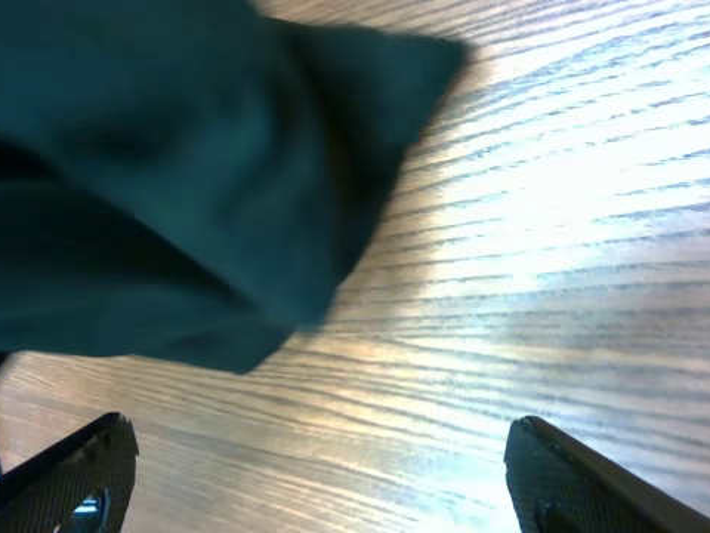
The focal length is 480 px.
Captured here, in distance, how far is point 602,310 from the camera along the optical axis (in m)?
0.197

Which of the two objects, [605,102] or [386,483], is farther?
[386,483]

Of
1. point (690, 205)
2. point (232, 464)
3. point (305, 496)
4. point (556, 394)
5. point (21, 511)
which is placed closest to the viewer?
point (21, 511)

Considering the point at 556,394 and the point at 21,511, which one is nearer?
the point at 21,511

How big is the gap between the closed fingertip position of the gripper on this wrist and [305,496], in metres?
0.206

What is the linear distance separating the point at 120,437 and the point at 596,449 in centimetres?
18.8

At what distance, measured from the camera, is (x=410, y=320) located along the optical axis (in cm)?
23.6

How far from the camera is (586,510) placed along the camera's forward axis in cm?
7.1

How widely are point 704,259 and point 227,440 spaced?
265 millimetres

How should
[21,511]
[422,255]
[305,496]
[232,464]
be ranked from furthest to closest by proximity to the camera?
[232,464] → [305,496] → [422,255] → [21,511]

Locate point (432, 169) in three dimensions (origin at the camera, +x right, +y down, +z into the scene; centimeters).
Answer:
(3.5, -4.5, 22.4)

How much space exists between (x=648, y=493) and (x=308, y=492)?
240 millimetres

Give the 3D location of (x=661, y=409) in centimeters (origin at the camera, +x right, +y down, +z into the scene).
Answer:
(11.6, 5.4, 19.0)

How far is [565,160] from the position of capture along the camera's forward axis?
19.8cm

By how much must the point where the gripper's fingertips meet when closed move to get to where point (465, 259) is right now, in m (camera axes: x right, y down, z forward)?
(0.056, -0.037, 0.126)

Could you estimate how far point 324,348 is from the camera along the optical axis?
0.261 meters

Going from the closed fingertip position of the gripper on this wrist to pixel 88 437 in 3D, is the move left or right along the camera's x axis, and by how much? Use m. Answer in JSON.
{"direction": "left", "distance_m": 0.037}

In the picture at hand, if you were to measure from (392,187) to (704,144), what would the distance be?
0.120 metres

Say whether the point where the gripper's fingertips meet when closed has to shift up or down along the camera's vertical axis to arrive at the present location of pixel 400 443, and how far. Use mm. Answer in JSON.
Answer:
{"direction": "down", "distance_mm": 55}

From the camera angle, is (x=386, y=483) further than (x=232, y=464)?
No

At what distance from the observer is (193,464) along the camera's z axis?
318 mm

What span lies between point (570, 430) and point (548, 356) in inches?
1.25

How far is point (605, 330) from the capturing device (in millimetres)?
197

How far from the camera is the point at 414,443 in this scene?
240mm

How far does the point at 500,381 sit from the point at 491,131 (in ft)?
0.359

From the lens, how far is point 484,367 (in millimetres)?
220

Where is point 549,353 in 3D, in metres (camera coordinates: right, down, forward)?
(0.081, 0.036, 0.207)
